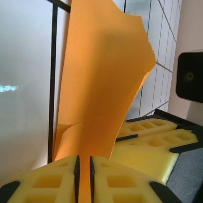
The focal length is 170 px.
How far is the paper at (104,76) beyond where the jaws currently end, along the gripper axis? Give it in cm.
4.6 centimetres
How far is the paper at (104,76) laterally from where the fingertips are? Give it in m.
right 0.014 metres
